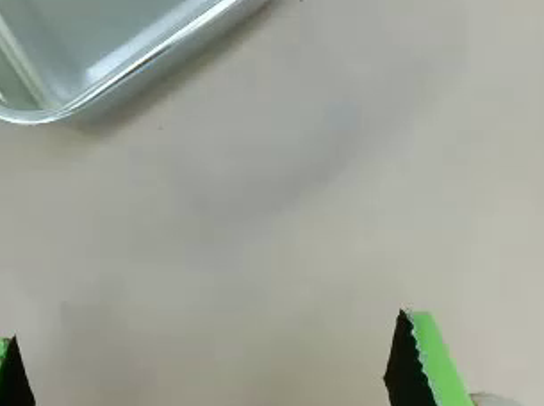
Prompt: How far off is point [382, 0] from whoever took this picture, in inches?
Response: Approximately 9.4 inches

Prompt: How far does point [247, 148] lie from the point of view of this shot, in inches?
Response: Approximately 9.4 inches

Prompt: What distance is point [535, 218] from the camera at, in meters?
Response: Approximately 0.237 meters

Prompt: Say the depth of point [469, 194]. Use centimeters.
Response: Approximately 23.7 centimeters

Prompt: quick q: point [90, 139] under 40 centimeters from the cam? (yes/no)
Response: Yes

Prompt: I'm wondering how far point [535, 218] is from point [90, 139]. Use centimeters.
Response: Approximately 17.4 centimeters

